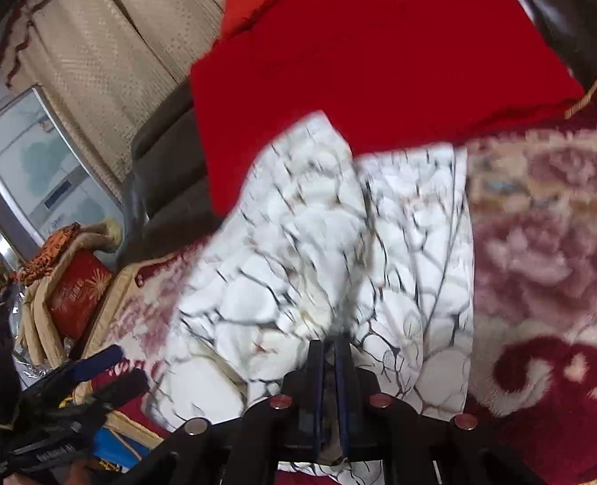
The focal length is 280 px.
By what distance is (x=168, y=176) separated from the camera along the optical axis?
878 millimetres

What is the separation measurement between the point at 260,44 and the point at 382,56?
1.089 ft

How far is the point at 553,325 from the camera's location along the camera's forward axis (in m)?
0.122

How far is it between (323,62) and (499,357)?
0.625 metres

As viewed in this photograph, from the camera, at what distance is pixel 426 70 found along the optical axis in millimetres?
420

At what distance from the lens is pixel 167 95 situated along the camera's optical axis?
0.941 metres

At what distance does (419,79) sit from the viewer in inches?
17.05

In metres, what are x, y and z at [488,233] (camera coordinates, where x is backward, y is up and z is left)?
(-0.215, 0.013, -0.179)

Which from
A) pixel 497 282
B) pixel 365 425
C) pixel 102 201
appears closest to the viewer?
pixel 365 425

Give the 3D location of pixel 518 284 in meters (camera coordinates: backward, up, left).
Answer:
(-0.161, -0.028, -0.170)

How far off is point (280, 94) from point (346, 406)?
662 mm

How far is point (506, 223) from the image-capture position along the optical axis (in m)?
0.212

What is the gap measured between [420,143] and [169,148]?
2.572ft

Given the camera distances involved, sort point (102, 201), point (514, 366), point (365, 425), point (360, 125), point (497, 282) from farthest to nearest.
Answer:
point (102, 201), point (360, 125), point (497, 282), point (514, 366), point (365, 425)

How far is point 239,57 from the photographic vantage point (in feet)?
2.050

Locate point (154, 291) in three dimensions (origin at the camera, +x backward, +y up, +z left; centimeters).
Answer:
(-63.9, -11.7, 37.9)

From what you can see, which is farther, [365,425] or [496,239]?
[496,239]

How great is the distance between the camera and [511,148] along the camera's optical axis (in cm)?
28.3

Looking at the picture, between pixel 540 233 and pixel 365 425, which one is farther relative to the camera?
pixel 540 233

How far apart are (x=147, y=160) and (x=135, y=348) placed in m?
0.764

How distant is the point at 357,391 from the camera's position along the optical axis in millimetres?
81

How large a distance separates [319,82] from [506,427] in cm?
64.7

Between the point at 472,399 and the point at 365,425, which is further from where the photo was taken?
the point at 472,399
